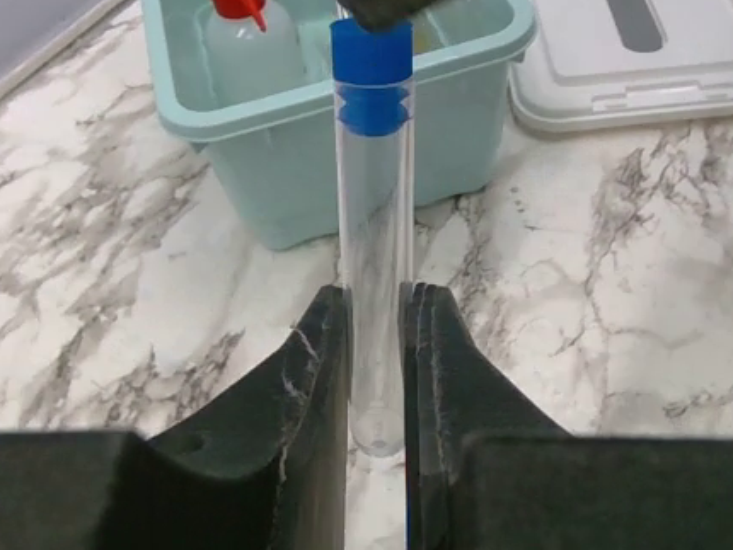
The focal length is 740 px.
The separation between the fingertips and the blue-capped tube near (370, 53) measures 6 cm.
